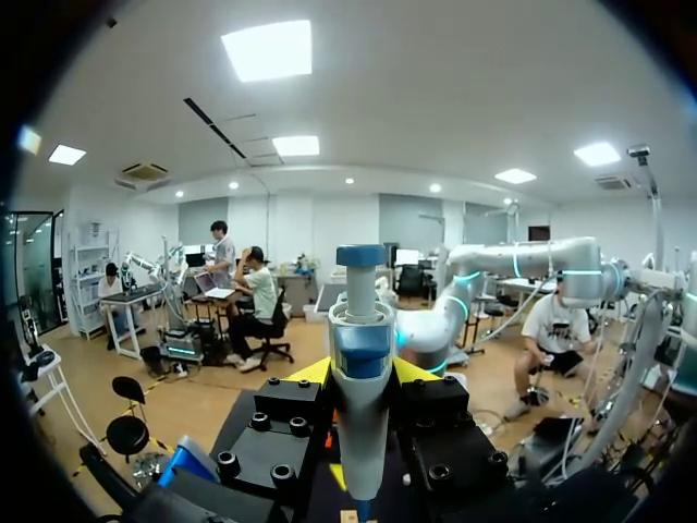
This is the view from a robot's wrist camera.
As for point [321, 154] and point [219, 126], the farther away is point [321, 154].
As for point [219, 186] and point [430, 203], the farther away is point [430, 203].
As for point [428, 300] and point [322, 167], the farther away is point [428, 300].
